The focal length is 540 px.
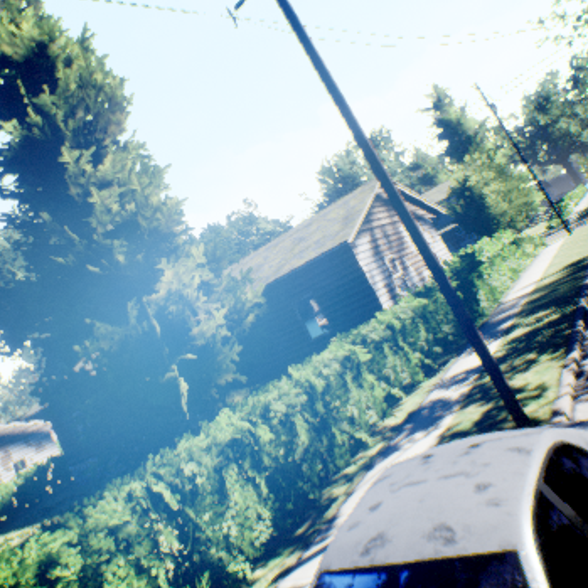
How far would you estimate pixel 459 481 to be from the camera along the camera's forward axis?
3.88m

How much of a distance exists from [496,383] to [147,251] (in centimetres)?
1295

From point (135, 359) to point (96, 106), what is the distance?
9.53m

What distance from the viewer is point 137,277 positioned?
18.0 m

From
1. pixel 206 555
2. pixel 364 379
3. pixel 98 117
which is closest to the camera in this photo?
pixel 206 555

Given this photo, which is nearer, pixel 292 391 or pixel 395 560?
pixel 395 560

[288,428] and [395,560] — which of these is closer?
[395,560]

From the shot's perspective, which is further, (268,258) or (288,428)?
(268,258)

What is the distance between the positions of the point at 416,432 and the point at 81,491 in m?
21.1

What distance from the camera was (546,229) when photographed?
5302 centimetres

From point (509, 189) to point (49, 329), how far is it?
36319mm

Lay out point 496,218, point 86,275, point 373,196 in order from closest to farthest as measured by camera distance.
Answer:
1. point 86,275
2. point 373,196
3. point 496,218

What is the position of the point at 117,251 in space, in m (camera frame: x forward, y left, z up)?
(17.36, 6.00, 1.45)

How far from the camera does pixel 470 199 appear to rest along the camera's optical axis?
102 feet

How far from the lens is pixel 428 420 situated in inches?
455

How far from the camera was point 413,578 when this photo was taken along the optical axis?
3241 millimetres

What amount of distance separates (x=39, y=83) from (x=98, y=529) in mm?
17901

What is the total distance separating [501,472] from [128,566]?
4755 mm

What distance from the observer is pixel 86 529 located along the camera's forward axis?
6192 millimetres

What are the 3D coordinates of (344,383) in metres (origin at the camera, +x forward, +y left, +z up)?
(12.24, -0.98, -1.85)

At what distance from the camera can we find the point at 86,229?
17610mm

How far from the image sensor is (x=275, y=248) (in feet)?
77.8

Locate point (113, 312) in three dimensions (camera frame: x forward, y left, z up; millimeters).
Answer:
(18412, 6427, -607)
